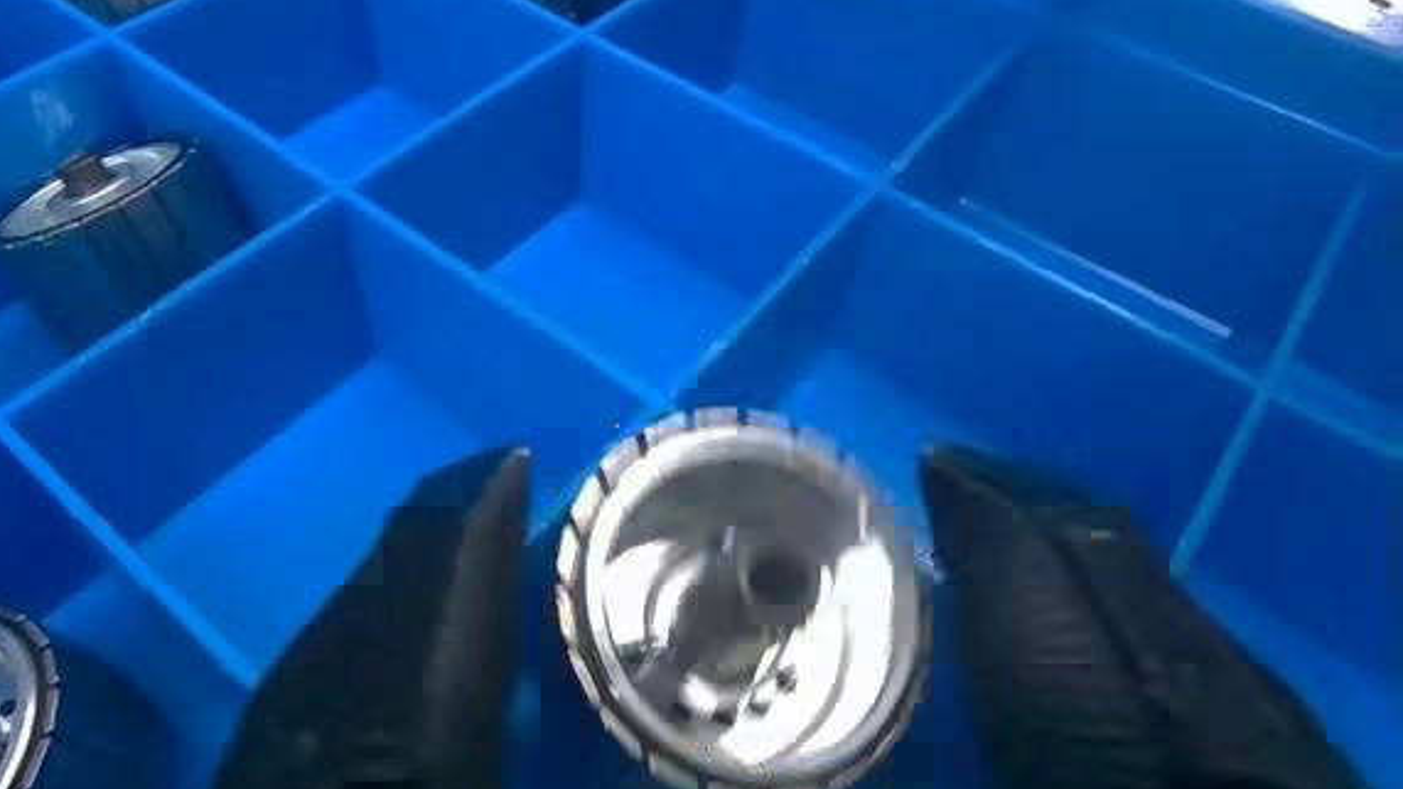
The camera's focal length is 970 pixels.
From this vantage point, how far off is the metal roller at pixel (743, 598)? I'd say 0.096 meters.
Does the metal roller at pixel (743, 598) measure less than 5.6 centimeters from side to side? yes
